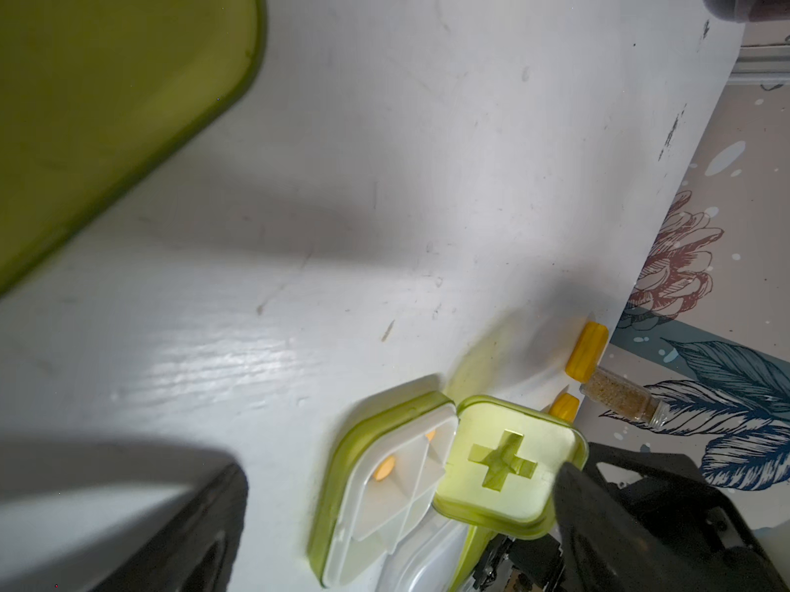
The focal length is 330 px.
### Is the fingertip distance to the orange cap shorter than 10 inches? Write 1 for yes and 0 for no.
0

